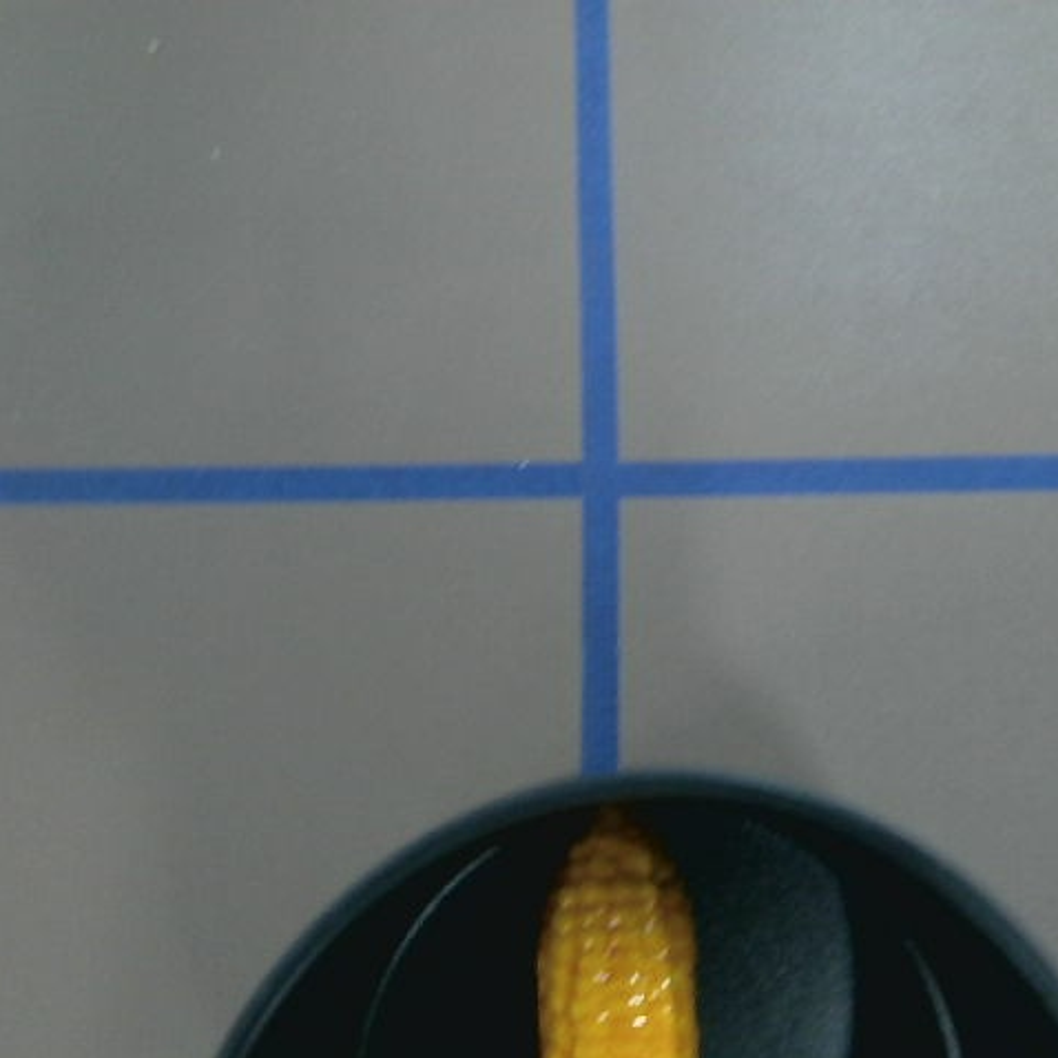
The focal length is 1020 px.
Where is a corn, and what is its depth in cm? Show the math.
Pixel: (620, 935)
Opposite edges: (543, 935), (693, 935)
Size in pixels = 693 - 543 = 150 px
Physical size: about 3.5 cm
Depth = focal length * physical size / size in pixels = 1020 * 3.5 / 150 = 23.8 cm
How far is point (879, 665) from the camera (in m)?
0.273
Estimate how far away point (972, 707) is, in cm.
27.1
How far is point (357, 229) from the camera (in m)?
0.293
